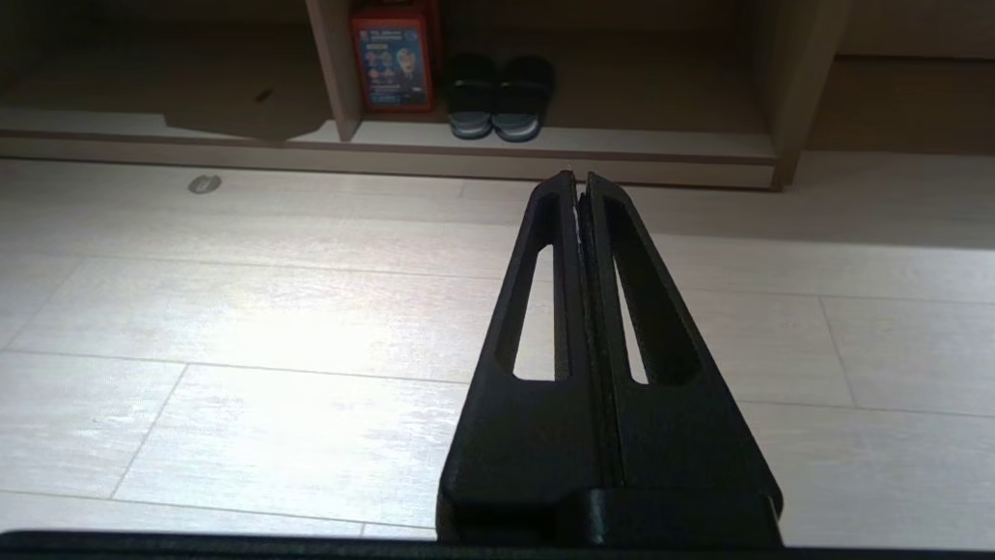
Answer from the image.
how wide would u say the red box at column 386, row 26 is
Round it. It's about 14 centimetres across.
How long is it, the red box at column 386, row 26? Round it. I make the red box at column 386, row 26 about 20 centimetres.
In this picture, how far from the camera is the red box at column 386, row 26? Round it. The red box at column 386, row 26 sits about 113 centimetres away.
